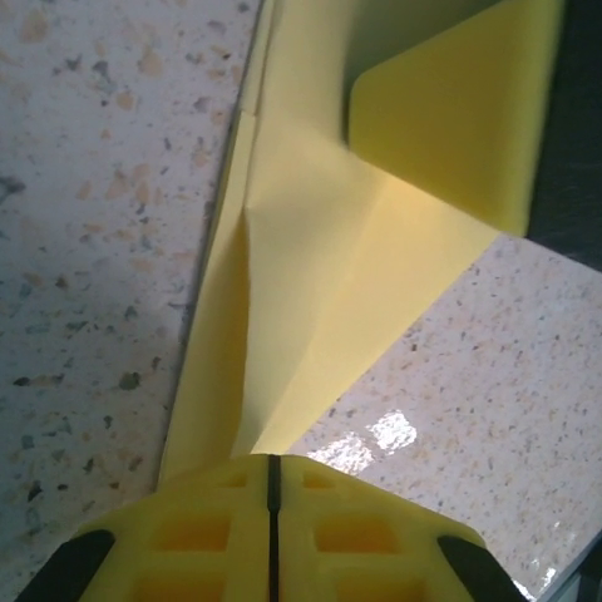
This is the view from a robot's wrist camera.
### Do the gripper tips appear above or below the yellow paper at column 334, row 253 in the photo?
below

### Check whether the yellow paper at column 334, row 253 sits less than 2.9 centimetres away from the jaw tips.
nope

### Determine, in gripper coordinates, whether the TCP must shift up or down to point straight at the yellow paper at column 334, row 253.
up

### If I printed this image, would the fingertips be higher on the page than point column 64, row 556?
yep

